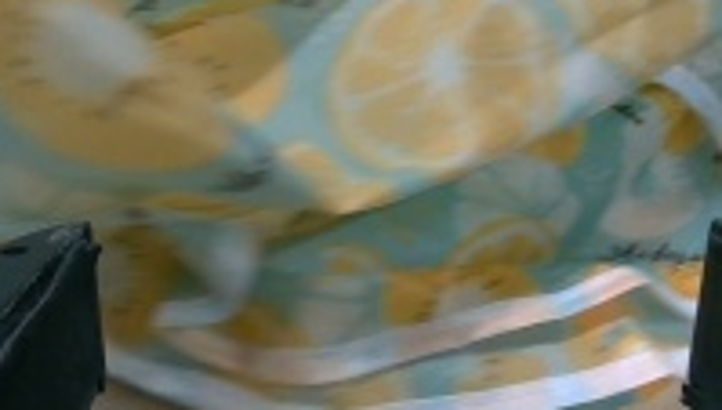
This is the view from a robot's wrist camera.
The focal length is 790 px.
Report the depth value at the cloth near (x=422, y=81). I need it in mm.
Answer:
Approximately 171 mm
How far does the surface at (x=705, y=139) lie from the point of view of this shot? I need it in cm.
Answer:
Approximately 22.6 cm
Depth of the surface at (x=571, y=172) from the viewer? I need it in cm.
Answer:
Approximately 20.5 cm
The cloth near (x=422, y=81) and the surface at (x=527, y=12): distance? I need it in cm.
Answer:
Approximately 3.1 cm
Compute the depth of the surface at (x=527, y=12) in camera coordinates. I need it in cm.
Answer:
Approximately 18.0 cm
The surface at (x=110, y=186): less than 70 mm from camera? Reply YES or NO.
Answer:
NO
